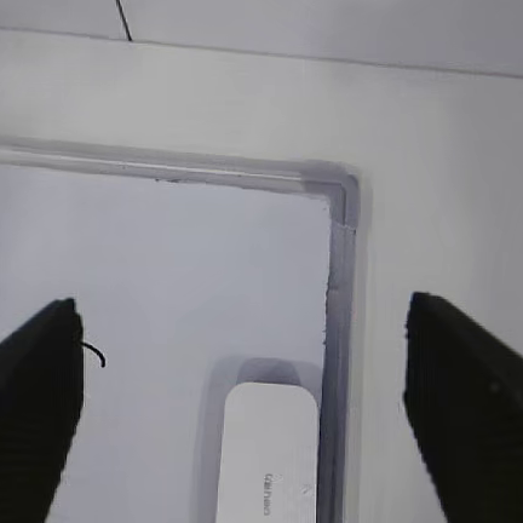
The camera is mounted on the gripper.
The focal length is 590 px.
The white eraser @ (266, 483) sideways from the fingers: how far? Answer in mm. Roughly 19 millimeters right.
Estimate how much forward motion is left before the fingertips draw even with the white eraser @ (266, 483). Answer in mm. That'd be 184 millimeters.
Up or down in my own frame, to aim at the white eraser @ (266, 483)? Go down to aim at the white eraser @ (266, 483).
